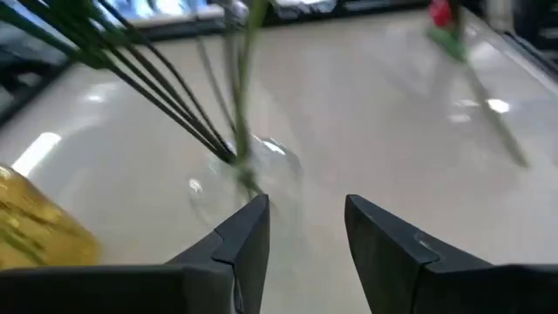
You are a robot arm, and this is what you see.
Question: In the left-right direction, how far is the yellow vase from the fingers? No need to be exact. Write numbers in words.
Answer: left by seven inches

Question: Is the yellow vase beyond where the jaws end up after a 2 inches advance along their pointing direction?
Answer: yes

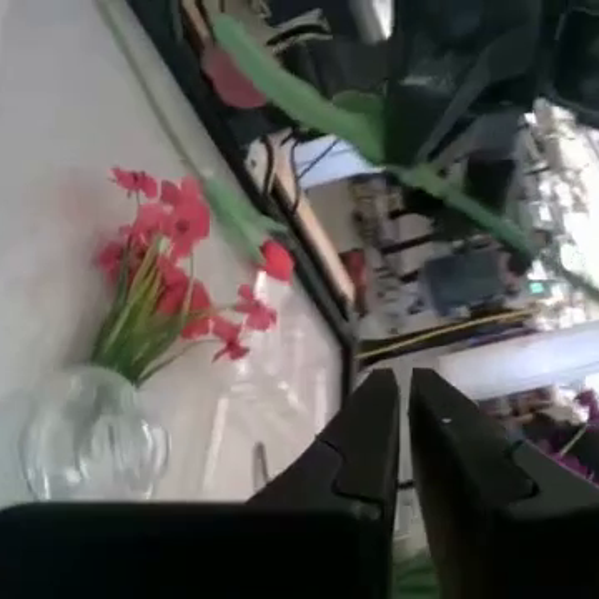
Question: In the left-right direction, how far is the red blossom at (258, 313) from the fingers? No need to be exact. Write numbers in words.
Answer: left by three inches

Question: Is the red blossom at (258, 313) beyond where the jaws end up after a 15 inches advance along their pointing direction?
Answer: no

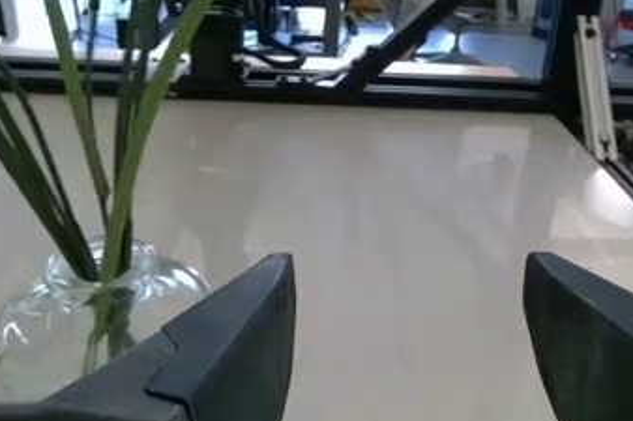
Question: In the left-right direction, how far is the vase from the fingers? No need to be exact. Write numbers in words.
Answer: left by four inches

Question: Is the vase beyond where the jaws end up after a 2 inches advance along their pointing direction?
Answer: yes

